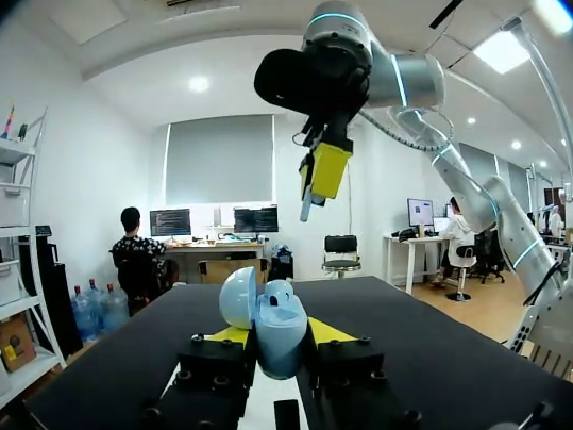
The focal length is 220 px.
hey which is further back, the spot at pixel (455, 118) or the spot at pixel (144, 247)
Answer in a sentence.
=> The spot at pixel (455, 118) is further away.
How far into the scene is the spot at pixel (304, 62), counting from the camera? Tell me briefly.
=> Depth: 0.19 m.
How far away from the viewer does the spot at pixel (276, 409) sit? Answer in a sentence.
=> The spot at pixel (276, 409) sits about 0.13 m away.
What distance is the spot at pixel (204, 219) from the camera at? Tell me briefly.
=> 2.82 m.
